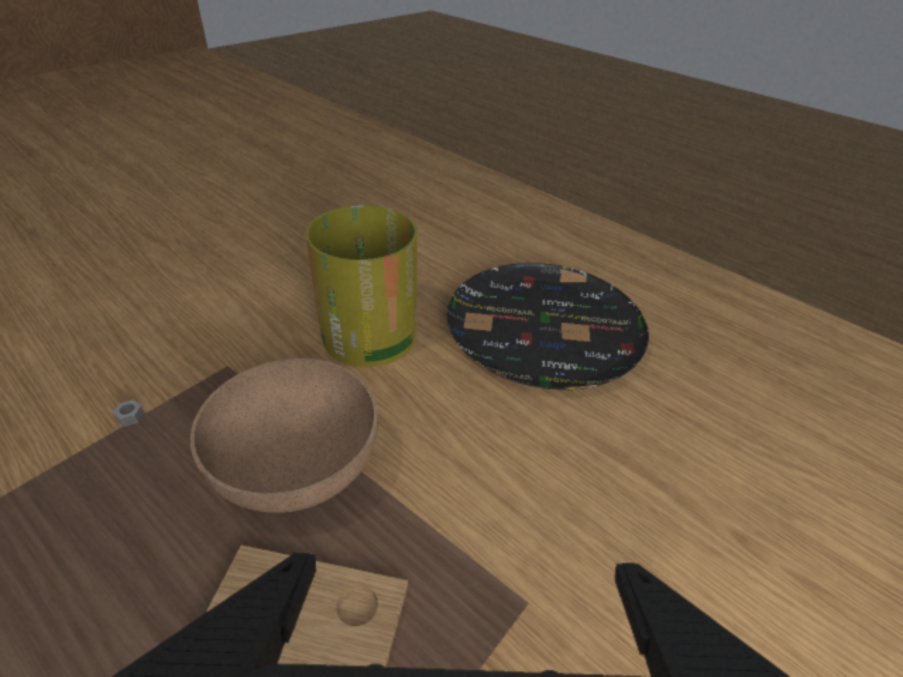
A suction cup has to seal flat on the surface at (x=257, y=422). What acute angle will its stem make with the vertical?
40°

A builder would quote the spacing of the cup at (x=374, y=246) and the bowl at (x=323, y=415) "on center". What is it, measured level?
16.8 cm

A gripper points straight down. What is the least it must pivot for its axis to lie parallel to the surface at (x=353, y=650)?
90°

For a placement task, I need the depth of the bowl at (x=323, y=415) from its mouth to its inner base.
5.1 cm

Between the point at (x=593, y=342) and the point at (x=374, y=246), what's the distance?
24.3 cm

